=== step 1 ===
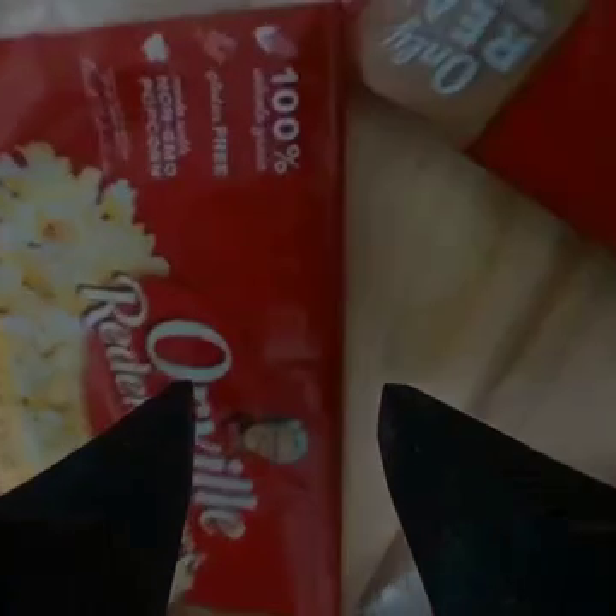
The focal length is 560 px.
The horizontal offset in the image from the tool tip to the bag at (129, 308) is 3.4 centimetres to the left.
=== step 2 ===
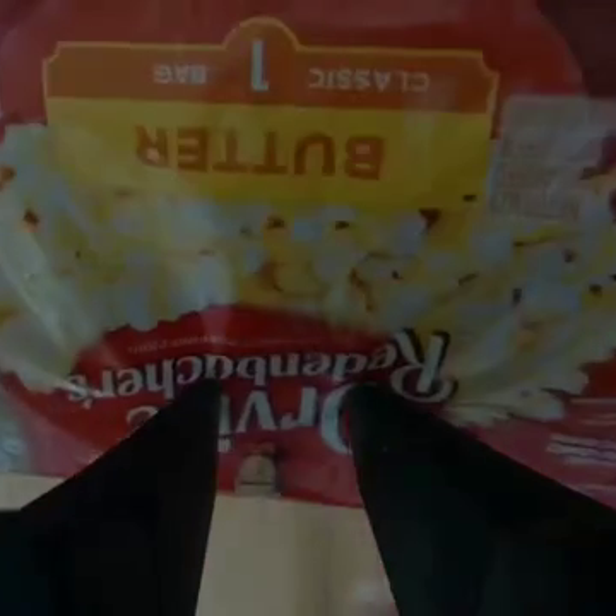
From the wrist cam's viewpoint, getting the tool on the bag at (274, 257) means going up.
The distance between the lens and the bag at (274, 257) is 9.3 centimetres.
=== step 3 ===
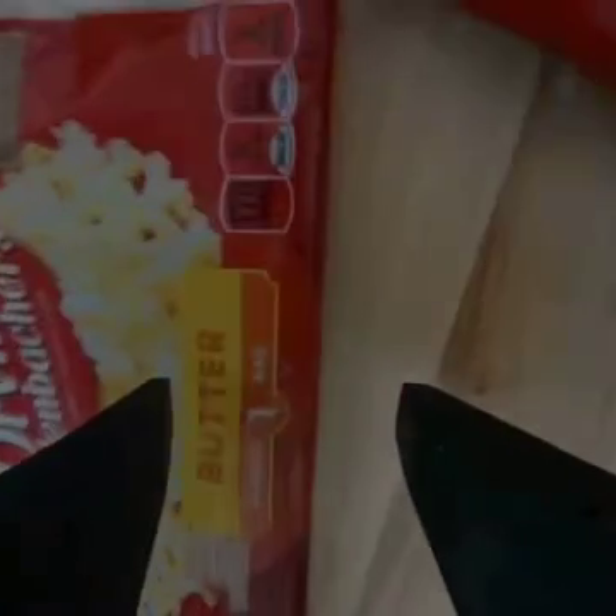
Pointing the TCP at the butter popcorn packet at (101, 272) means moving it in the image up.
